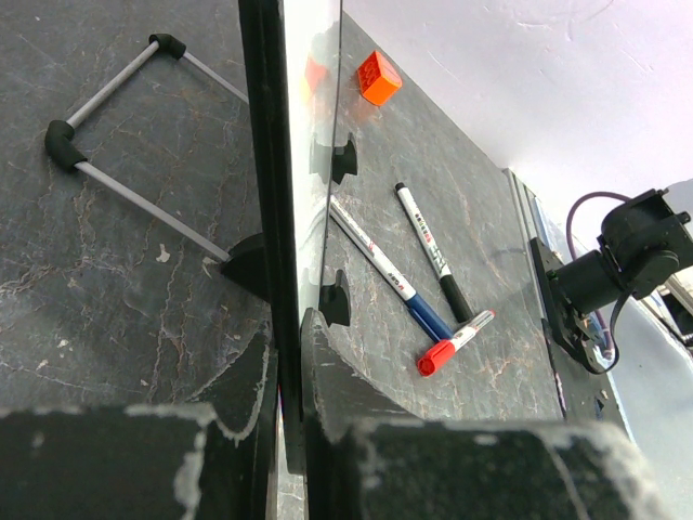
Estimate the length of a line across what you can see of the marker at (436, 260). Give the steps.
Real size ≈ 13.8 cm
Edges: (398, 183), (467, 321)
Apparent size = √((467 − 398)² + (321 − 183)²) = 154 px
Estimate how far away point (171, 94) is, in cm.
29.6
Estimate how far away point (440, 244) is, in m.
0.438
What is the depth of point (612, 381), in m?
0.536
